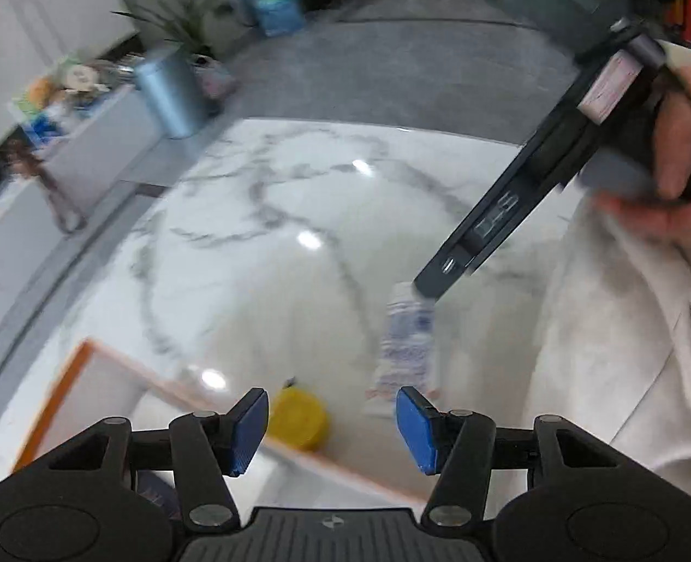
Input: Let me know the depth of pixel (73, 120). No need to be exact. Answer in a sentence.
Output: Along the camera's viewing axis, pixel (73, 120) is 1.56 m out.
Input: Next, the distance between pixel (172, 282) and pixel (323, 161). No need to be exact. Answer in a sentence.
Output: A string stretched from pixel (172, 282) to pixel (323, 161) would measure 0.23 m.
Input: Would you say pixel (206, 177) or pixel (323, 161) is farther from the camera? Answer in a sentence.
Output: Of pixel (206, 177) and pixel (323, 161), the one sitting further away is pixel (206, 177).
Input: Measure how much further back pixel (214, 278) is relative to pixel (550, 478). No need to be exact. Answer in a sentence.
Output: The distance from the camera to pixel (214, 278) minus the distance to pixel (550, 478) comes out to 0.37 m.
